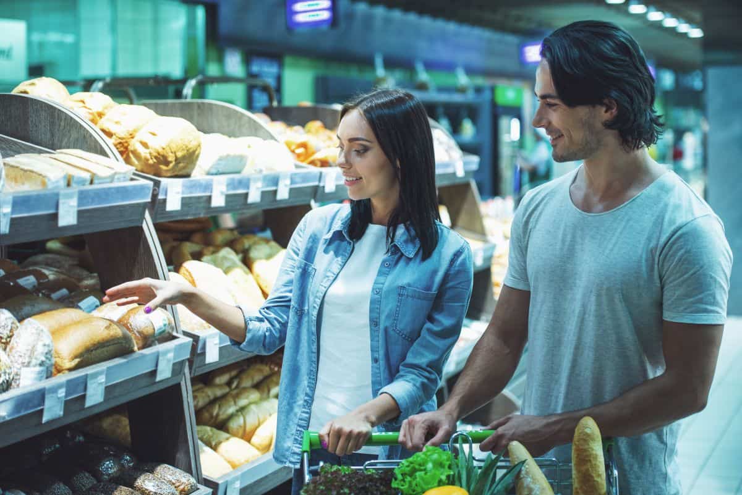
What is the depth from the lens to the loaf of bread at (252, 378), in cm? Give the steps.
Edges: (232, 389), (268, 364)
Actual span across the view ≈ 17.2 cm
Apparent span = sqrt((268 - 232)^2 + (389 - 364)^2) = 44 px
Focal length ≈ 760 px
Distance = focal length * actual span / apparent span = 760 * 17.2 / 44 = 297.1 cm
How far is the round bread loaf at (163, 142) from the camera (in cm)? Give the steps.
Edges: (128, 145), (202, 145)
Actual span across the view ≈ 23.2 cm
Apparent span = 202 - 128 = 74 px
Distance = focal length * actual span / apparent span = 760 * 23.2 / 74 = 238.3 cm
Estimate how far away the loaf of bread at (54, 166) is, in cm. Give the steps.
Edges: (15, 155), (88, 185)
Actual span across the view ≈ 20.0 cm
Apparent span = sqrt((88 - 15)^2 + (185 - 155)^2) = 79 px
Distance = focal length * actual span / apparent span = 760 * 20.0 / 79 = 192.4 cm
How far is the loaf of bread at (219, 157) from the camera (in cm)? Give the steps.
Edges: (198, 157), (248, 157)
Actual span across the view ≈ 17.0 cm
Apparent span = 248 - 198 = 50 px
Distance = focal length * actual span / apparent span = 760 * 17.0 / 50 = 258.4 cm
